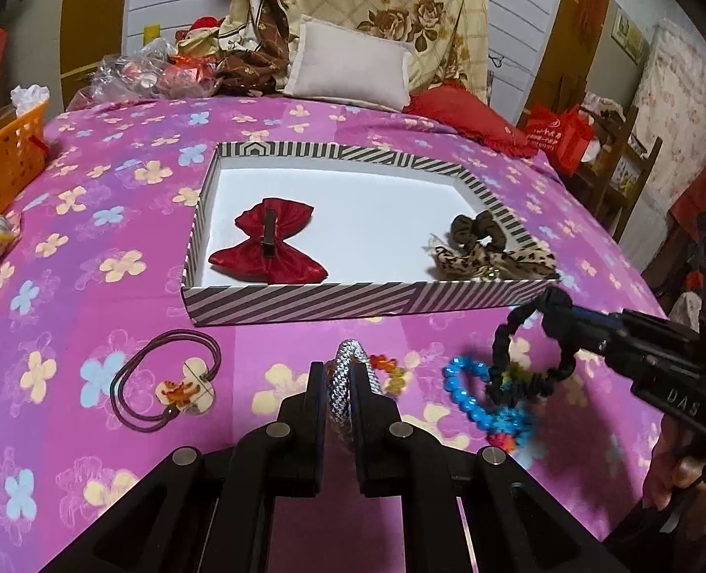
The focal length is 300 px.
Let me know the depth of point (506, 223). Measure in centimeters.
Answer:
32.8 centimeters or so.
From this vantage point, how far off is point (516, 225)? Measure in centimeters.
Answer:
Roughly 31.3 centimeters.
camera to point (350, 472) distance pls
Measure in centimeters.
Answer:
It's roughly 14.0 centimeters from the lens.
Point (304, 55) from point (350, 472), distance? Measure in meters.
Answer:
The distance is about 1.068 meters.
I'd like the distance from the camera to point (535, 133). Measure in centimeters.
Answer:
Roughly 111.1 centimeters from the viewpoint.
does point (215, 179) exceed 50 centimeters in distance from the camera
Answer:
no
